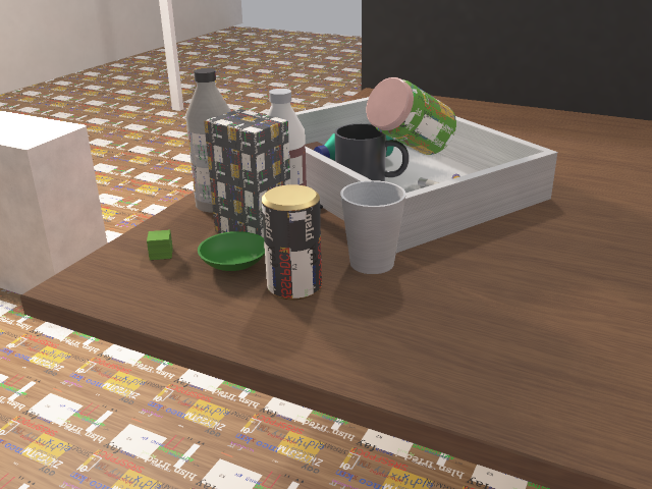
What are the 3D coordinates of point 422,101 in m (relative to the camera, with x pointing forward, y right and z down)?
(1.005, 0.138, -0.205)

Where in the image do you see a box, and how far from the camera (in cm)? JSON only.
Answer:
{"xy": [245, 166], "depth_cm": 89.8}

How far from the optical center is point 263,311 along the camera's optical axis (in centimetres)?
80.6

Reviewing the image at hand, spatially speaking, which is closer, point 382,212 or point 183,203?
point 382,212

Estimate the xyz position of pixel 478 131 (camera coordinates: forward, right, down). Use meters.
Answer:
(1.142, 0.248, -0.183)

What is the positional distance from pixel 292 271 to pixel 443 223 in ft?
0.839

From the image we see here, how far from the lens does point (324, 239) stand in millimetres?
961

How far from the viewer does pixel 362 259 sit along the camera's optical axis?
0.867 metres

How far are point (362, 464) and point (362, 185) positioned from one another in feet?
2.917

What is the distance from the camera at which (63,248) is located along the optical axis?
2.120 metres

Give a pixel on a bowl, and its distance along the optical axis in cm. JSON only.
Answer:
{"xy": [232, 251], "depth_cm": 92.7}

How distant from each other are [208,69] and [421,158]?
1.371ft

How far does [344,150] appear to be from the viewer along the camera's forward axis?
1065 mm

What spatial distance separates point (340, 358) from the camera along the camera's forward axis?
72.5 cm

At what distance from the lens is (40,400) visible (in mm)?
1783

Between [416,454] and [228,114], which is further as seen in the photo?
[416,454]

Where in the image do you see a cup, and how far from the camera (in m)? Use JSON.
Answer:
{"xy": [372, 224], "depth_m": 0.834}

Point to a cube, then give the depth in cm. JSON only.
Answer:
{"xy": [159, 245], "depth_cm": 90.9}

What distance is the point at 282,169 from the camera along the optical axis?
0.929m

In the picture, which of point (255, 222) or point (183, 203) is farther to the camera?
point (183, 203)

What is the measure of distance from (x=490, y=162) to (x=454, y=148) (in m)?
0.084
